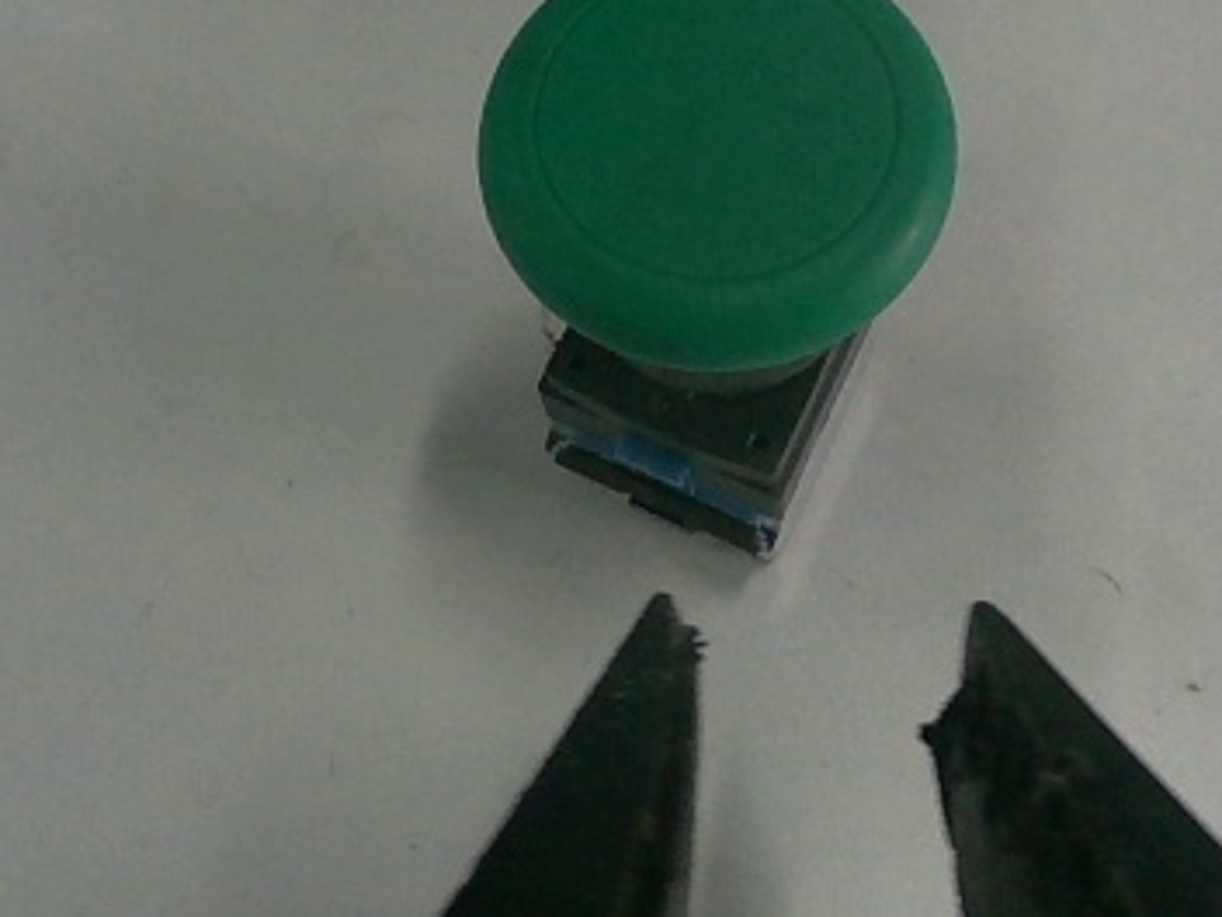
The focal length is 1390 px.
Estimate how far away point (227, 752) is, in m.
0.163
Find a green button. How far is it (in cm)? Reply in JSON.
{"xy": [720, 123], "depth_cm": 11.0}
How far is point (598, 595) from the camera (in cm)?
16.9
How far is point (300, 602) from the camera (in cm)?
17.0
